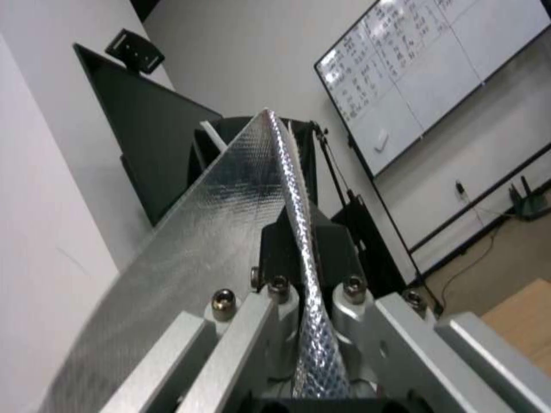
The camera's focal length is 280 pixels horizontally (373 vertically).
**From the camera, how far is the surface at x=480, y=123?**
241.5cm.

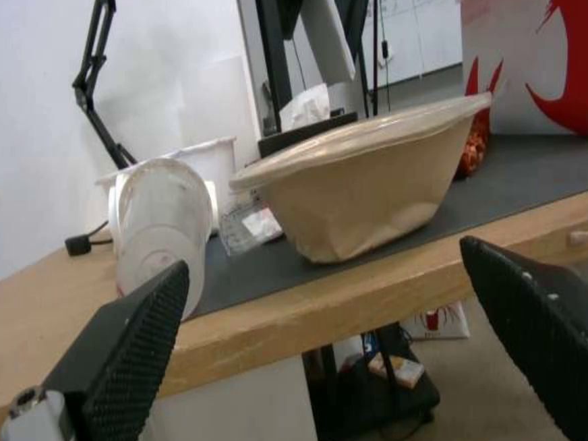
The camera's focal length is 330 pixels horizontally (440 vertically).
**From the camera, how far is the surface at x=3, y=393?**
21.4cm.

